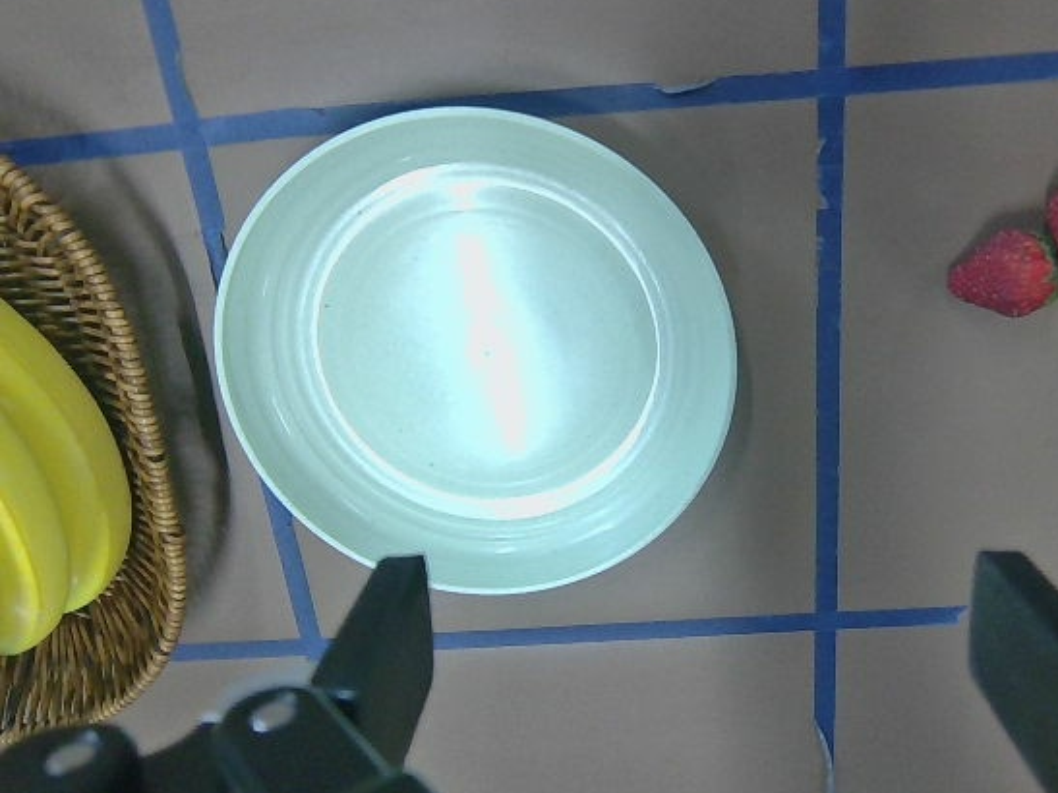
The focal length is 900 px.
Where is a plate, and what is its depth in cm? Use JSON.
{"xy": [474, 333], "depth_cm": 35.5}
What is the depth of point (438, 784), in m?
0.452
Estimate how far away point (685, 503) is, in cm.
36.1
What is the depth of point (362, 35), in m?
0.321
